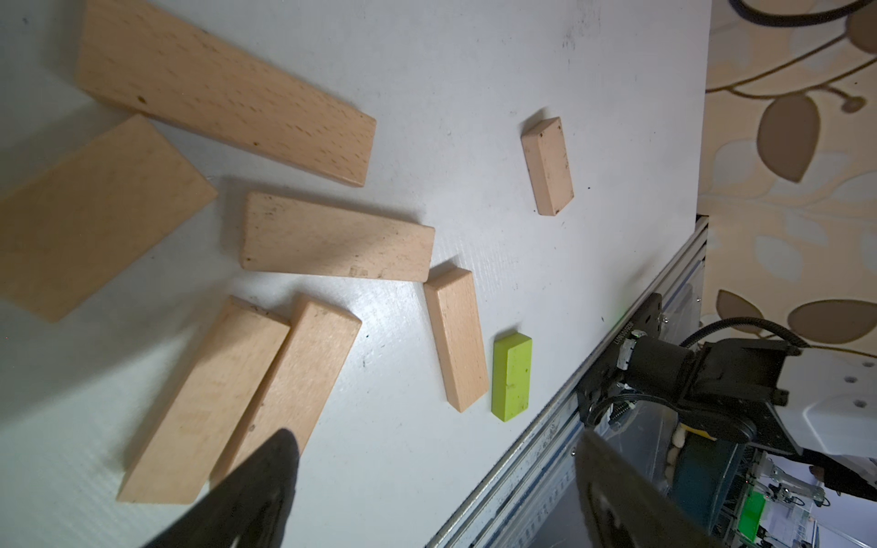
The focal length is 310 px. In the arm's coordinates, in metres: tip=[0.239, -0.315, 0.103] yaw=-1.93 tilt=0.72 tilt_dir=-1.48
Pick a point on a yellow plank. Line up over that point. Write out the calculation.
Yellow plank: at (153, 65)
Where the gripper would land: (347, 361)
Error right in the image ≈ -0.057 m
Error up in the image ≈ 0.110 m
Image right, in the arm's axes = (cos(yaw), sin(yaw)) = (cos(-1.93), sin(-1.93)) = (-0.352, -0.936)
Image up, in the arm's axes = (-sin(yaw), cos(yaw)) = (0.936, -0.352)
Move = error right × image right + error up × image up = -0.057 × (-0.352, -0.936) + 0.110 × (0.936, -0.352) = (0.123, 0.015) m
Target = tip + move = (0.239, -0.315) + (0.123, 0.015) = (0.362, -0.300) m
Distance to move = √(0.123² + 0.015²) = 0.124 m
Already lined up (within 0.02 m)? 0.124 ≥ 0.02, so no
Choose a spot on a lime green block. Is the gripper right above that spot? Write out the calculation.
Lime green block: at (513, 349)
Where the gripper would land: (347, 361)
Error right in the image ≈ 0.126 m
Error up in the image ≈ -0.026 m (measured in the arm's xy plane; from this camera angle, the point appears above the landing spot)
Image right, in the arm's axes = (cos(yaw), sin(yaw)) = (cos(-1.93), sin(-1.93)) = (-0.352, -0.936)
Image up, in the arm's axes = (-sin(yaw), cos(yaw)) = (0.936, -0.352)
Move = error right × image right + error up × image up = 0.126 × (-0.352, -0.936) + (-0.026) × (0.936, -0.352) = (-0.069, -0.109) m
Target = tip + move = (0.239, -0.315) + (-0.069, -0.109) = (0.170, -0.424) m
Distance to move = √((-0.069)² + (-0.109)²) = 0.129 m
Lined up (within 0.02 m)? 0.129 ≥ 0.02, so no
